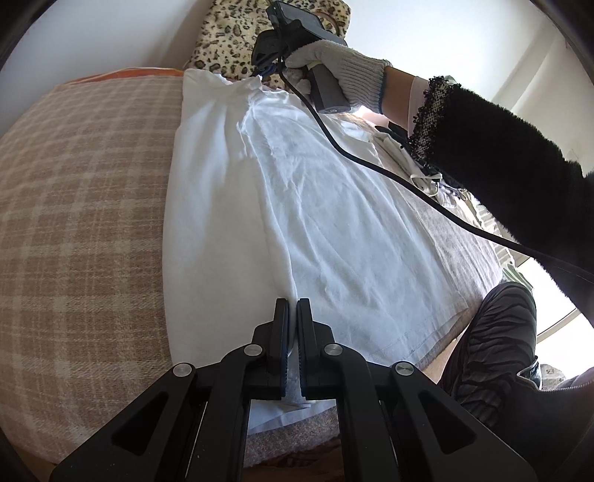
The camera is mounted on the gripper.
distance pixel (343, 275) and the white T-shirt at (334, 222)
Answer in centimeters. A rough figure will do. Return JSON.
Answer: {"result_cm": 5}
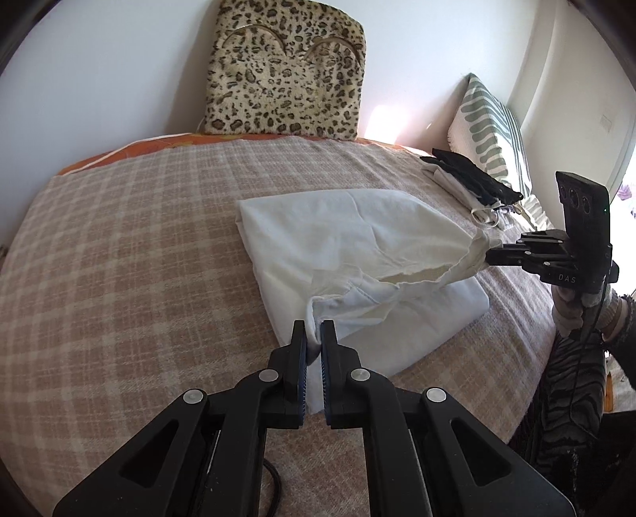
distance the plaid bed cover at (139, 238) and the striped pillow at (493, 131)
Answer in centimeters. A rough figure will do. Return JSON.
Answer: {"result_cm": 110}
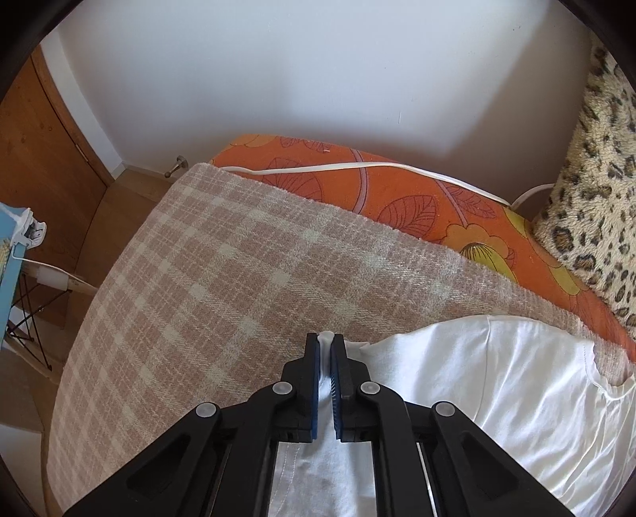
distance pixel (490, 126) and the orange floral sheet at (417, 207)
Answer in centimeters. A rough figure will do. Return JSON.
Answer: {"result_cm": 17}
